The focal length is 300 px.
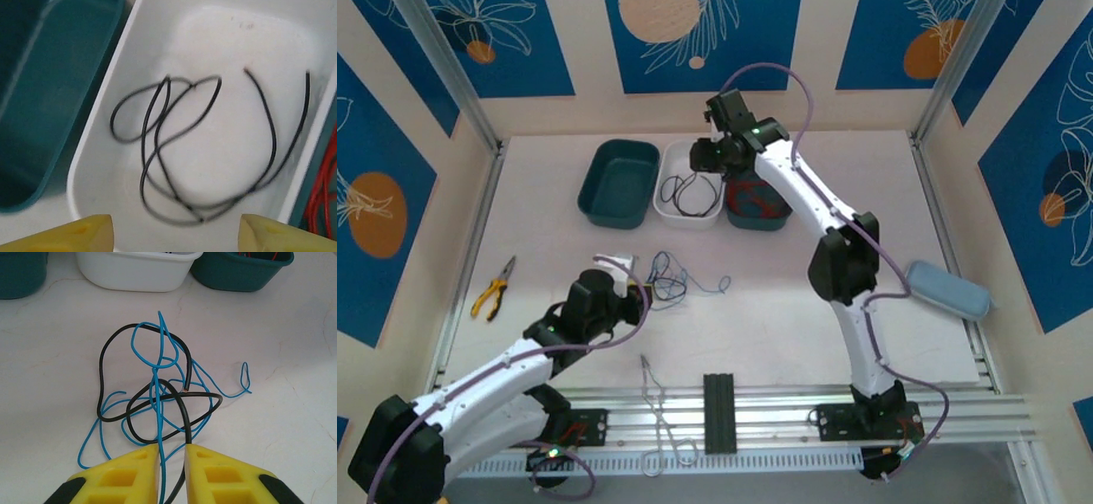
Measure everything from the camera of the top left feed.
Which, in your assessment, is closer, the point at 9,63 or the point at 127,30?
the point at 127,30

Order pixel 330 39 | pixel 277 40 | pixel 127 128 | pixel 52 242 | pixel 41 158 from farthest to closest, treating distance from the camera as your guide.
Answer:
pixel 41 158
pixel 127 128
pixel 277 40
pixel 330 39
pixel 52 242

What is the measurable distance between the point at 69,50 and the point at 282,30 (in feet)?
0.741

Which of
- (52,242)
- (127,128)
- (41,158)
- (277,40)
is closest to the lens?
(52,242)

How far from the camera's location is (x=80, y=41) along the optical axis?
33.2 centimetres

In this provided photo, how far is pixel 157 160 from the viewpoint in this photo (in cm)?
28.2

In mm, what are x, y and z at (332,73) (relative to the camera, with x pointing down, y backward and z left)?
(-34, -189, -105)

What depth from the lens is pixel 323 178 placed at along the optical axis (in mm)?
221

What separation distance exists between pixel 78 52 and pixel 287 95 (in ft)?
0.733

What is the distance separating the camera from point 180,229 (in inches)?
10.48

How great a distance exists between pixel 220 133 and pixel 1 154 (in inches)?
9.98

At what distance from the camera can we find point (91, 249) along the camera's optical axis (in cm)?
7.3

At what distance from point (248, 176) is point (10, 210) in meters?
0.206

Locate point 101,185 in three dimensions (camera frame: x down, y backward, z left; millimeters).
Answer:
(53, -270, 60)

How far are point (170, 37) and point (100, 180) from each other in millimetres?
151

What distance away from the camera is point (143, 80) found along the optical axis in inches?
11.29

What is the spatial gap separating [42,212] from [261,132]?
0.241m

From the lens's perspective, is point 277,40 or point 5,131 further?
point 5,131

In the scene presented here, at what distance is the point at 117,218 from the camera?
0.857 feet

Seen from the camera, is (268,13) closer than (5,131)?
Yes

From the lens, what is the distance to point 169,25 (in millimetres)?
285

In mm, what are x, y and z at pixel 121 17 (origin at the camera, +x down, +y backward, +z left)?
(-90, -247, 39)

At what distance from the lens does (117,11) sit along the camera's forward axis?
0.246 m
